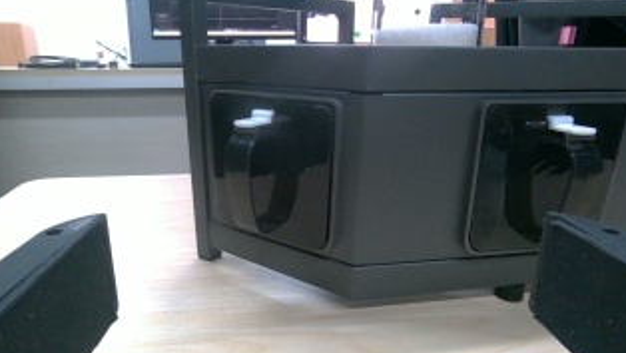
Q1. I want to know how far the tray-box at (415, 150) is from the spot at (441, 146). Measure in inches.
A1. About 0.6 inches

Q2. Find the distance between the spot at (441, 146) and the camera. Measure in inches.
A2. About 9.3 inches

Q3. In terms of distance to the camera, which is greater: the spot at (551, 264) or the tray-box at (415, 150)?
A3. The tray-box at (415, 150)

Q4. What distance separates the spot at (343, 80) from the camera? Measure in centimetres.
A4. About 22.4 centimetres

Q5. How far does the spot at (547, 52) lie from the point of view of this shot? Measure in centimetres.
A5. About 23.3 centimetres

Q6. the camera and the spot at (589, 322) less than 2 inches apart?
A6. No

